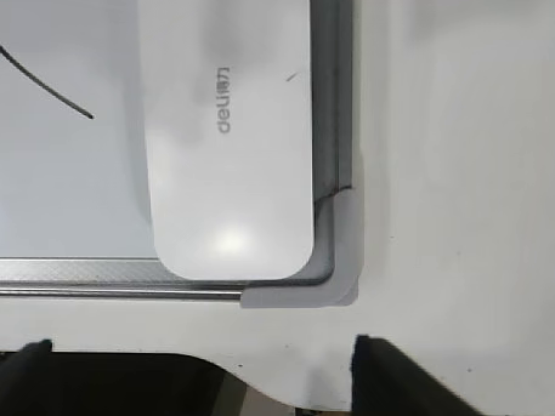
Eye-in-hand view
* **sideways alignment to the board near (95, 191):** Left by 42 mm.
* **lateral correction for the eraser:** Right.
* **gripper approach distance the board:** 143 mm.
* **the eraser approach-axis distance ahead of gripper:** 105 mm.
